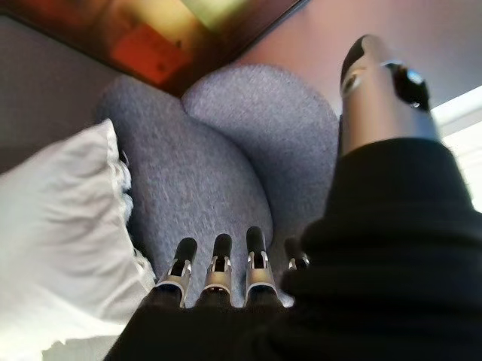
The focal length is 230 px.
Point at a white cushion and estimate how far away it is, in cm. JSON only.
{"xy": [76, 280], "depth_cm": 34.4}
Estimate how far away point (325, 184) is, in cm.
85.8
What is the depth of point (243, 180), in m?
0.789
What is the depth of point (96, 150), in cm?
42.8
